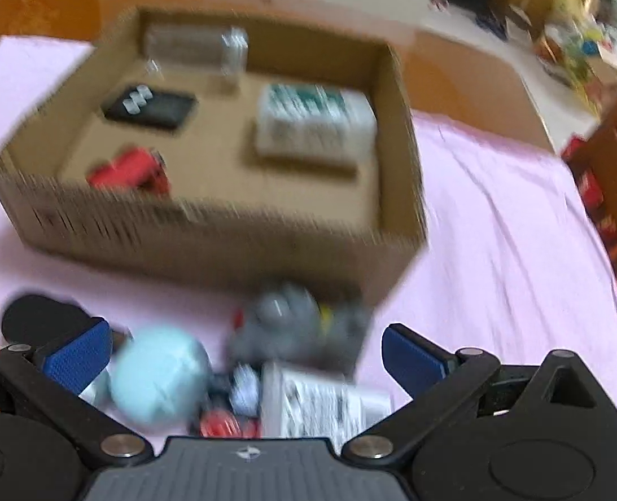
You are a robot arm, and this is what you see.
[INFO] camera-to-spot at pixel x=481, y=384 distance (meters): 0.080
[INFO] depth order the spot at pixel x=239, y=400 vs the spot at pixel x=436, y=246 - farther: spot at pixel x=436, y=246
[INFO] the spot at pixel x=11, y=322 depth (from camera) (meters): 0.201
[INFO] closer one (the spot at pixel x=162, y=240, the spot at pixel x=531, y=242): spot at pixel x=162, y=240
